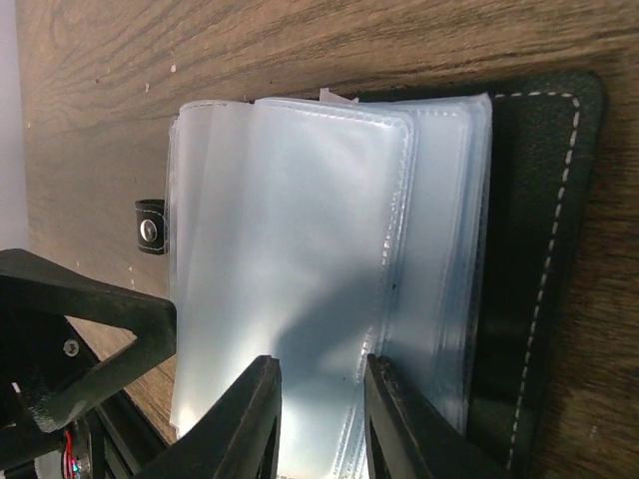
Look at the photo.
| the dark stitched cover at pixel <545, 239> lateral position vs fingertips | 3.9 centimetres right |
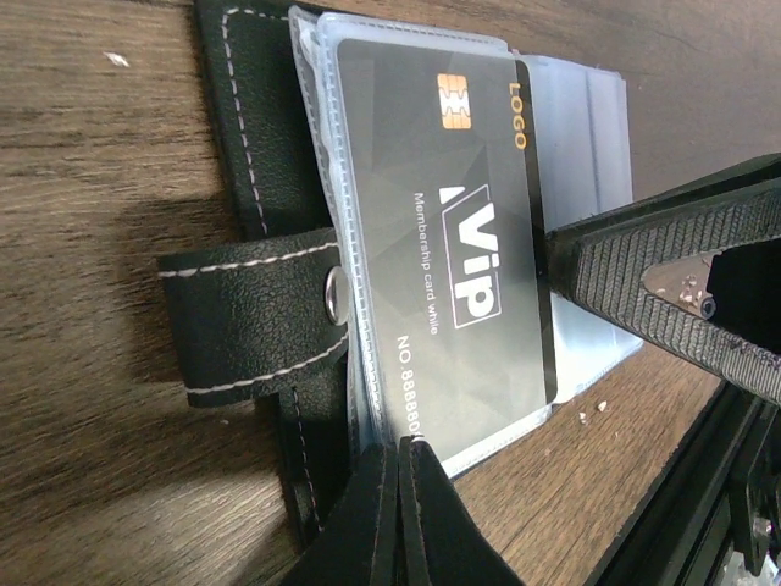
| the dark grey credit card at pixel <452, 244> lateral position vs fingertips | 1.1 centimetres right |
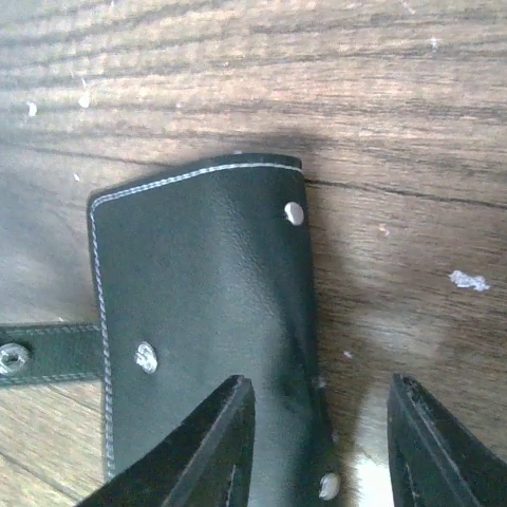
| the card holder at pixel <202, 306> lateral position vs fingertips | 3.2 centimetres left |
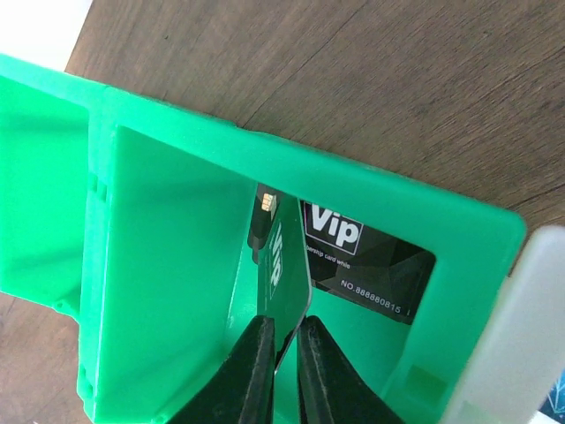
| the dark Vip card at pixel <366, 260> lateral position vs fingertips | 3.4 centimetres right |
